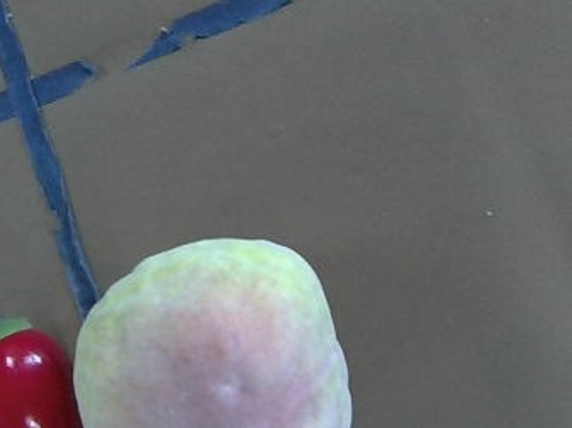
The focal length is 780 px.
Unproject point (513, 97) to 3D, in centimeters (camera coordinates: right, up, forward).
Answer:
(6.8, 3.5, 23.7)

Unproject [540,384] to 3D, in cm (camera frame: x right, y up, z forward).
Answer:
(7.6, -5.1, 24.2)

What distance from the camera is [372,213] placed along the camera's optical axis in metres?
0.247

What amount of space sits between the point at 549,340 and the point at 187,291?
11.3 cm

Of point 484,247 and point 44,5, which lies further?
point 44,5

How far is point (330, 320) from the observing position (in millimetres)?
225

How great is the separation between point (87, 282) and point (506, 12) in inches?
6.34

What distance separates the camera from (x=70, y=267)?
10.54 inches

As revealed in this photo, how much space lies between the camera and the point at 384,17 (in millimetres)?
243

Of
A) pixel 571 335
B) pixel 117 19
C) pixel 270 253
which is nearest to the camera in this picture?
pixel 270 253

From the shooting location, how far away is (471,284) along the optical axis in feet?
0.798

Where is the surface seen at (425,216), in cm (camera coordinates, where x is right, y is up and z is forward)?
(4.3, -0.1, 24.4)

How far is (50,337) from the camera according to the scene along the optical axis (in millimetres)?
270

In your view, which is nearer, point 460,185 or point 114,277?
point 460,185

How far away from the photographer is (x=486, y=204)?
0.241 meters

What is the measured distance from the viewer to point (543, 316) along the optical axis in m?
0.240

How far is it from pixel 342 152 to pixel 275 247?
0.134ft

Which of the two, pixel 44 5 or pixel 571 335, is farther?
pixel 44 5

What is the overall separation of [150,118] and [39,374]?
89 mm

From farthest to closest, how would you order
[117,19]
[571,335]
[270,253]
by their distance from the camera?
1. [117,19]
2. [571,335]
3. [270,253]

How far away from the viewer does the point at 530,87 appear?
9.30 inches

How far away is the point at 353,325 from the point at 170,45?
10.9cm

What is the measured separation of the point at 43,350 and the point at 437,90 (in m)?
0.147
